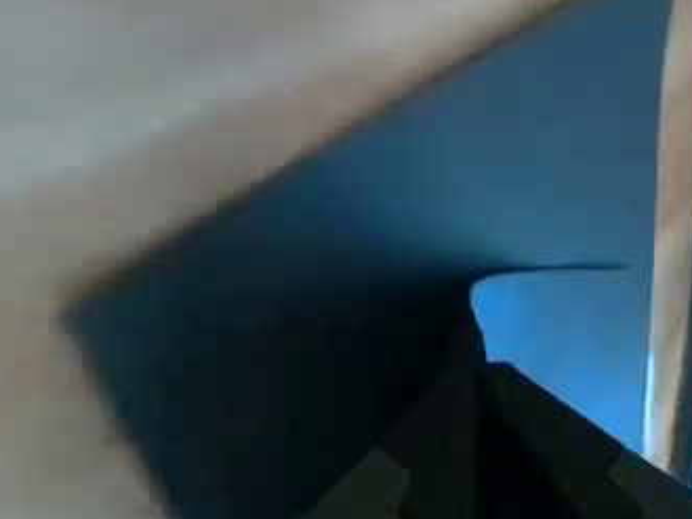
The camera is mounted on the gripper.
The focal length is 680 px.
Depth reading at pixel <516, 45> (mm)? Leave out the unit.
173

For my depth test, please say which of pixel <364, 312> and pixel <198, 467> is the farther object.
pixel <364, 312>

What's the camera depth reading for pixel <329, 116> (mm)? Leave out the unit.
131

